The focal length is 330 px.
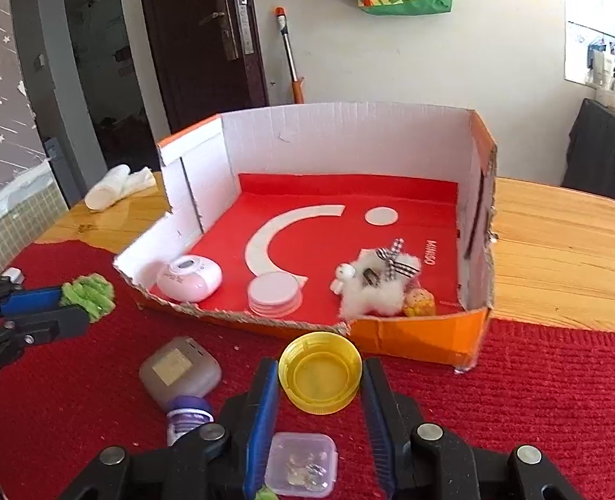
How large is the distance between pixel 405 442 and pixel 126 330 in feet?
0.830

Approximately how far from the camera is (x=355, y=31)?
3.581ft

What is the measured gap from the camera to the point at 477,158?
24.3 cm

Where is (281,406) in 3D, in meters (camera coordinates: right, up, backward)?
(-0.016, -0.091, -0.179)

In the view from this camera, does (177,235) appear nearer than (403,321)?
No

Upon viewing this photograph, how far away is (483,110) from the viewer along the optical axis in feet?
3.630

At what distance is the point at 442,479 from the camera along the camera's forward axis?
0.054m

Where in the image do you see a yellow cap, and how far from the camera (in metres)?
(321,379), 0.117 metres

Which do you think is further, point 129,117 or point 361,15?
point 129,117

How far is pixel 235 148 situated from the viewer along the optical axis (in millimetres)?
378

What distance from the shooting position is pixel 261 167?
1.258 ft

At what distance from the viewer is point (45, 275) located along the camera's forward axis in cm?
35.1

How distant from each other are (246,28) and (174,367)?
102.7 cm

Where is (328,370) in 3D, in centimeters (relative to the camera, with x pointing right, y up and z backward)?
(0.8, -4.5, -11.9)

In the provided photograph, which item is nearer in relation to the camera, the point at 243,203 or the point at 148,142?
the point at 243,203

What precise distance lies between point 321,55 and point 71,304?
1.342 m

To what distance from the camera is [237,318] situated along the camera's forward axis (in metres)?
0.180

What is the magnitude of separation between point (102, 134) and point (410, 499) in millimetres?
5059
